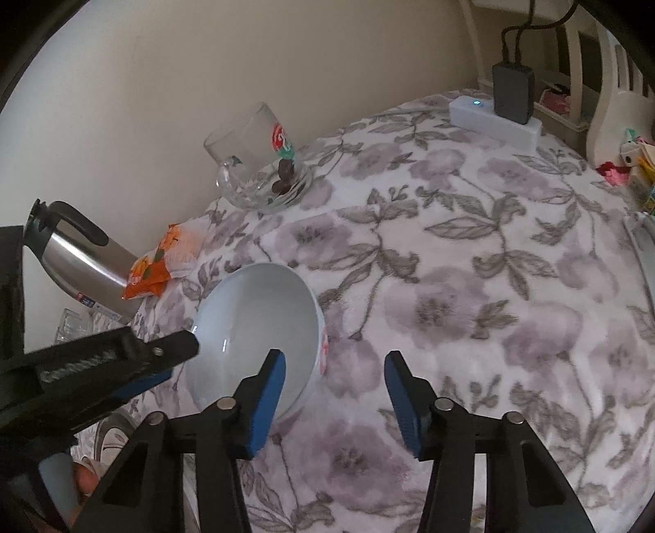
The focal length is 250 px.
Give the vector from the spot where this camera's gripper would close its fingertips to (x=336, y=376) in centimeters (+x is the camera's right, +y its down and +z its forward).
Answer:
(0.2, 2.4, 3.8)

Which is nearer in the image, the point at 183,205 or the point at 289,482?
the point at 289,482

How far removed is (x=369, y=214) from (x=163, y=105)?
359mm

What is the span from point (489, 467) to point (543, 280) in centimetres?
14.2

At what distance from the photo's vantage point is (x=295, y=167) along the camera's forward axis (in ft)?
0.836

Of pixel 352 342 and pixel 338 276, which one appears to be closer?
pixel 352 342

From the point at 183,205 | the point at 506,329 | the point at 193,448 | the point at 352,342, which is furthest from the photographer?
the point at 183,205

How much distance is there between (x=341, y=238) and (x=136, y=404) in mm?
349

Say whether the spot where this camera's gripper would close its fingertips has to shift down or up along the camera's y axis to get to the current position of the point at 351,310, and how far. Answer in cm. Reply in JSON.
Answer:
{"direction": "up", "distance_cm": 2.1}

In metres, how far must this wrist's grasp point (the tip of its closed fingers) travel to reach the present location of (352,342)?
0.046

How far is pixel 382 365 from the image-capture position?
158 mm

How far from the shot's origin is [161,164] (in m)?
0.314

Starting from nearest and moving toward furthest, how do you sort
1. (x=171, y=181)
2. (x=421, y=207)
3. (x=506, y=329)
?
(x=506, y=329), (x=421, y=207), (x=171, y=181)

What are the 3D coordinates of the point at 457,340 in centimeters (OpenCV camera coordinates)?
(8.1, 3.3, 14.5)

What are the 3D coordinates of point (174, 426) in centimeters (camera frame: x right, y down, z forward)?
(-5.4, 4.7, 6.5)

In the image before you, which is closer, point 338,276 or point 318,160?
point 338,276

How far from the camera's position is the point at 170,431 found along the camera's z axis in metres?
0.061

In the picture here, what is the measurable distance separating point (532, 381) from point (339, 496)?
14.4 centimetres

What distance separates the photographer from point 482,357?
0.133 m

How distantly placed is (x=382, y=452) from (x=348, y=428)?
0.028m

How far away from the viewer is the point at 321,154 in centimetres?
30.4

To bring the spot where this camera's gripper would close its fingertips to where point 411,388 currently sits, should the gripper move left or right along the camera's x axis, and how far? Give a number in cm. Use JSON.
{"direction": "right", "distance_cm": 2.8}

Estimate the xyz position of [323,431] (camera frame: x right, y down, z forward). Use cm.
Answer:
(-0.6, 9.6, 15.2)

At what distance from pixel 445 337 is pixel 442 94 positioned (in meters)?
0.382

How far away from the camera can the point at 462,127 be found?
23.0 cm

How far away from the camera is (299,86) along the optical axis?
0.937ft

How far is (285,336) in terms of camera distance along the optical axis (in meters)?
0.170
